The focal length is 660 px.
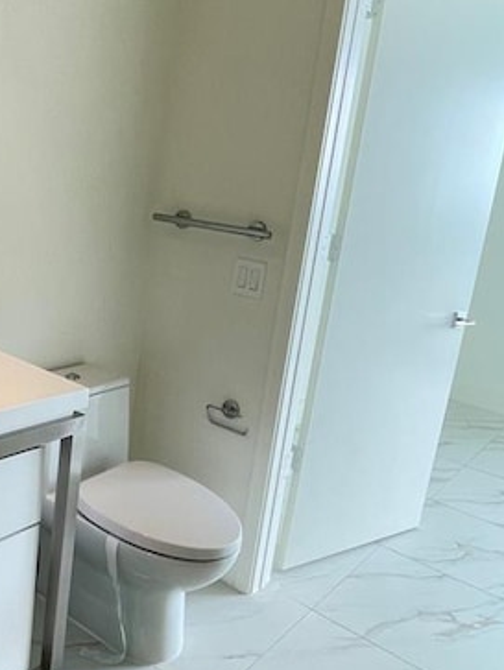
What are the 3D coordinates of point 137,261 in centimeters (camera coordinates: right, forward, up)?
(-40, 221, 25)

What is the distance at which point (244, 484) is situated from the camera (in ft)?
7.10

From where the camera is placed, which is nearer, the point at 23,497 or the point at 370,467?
the point at 23,497

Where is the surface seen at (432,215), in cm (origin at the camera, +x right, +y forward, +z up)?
(58, 241, 41)

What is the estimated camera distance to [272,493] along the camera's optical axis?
85.3 inches

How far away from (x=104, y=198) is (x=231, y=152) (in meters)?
0.42

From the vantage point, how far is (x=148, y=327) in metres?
2.29

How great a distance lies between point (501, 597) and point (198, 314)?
1.46 meters

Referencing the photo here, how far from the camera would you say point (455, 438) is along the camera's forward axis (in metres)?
4.11

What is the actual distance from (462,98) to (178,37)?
965 millimetres

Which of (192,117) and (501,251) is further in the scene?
(501,251)

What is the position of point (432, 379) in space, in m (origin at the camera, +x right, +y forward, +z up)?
(0.65, 2.68, -0.16)

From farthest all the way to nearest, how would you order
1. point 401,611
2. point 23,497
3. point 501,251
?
point 501,251 > point 401,611 > point 23,497

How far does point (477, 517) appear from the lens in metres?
3.13

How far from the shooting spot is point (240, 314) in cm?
210

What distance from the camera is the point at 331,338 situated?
2168 millimetres

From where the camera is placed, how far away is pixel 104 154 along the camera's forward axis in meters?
1.96

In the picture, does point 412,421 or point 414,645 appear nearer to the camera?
point 414,645

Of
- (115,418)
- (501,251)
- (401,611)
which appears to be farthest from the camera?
(501,251)

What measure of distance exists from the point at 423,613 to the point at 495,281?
269cm

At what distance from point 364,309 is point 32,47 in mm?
1299

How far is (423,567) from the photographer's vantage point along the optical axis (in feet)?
8.61

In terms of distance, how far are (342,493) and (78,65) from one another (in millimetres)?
1677
